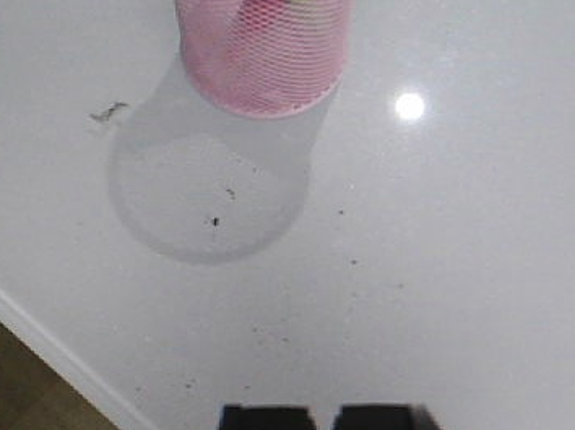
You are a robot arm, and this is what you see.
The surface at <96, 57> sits 39.7 centimeters from the camera.
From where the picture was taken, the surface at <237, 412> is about 11.1 centimeters away.
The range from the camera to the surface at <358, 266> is 36.0 centimeters.
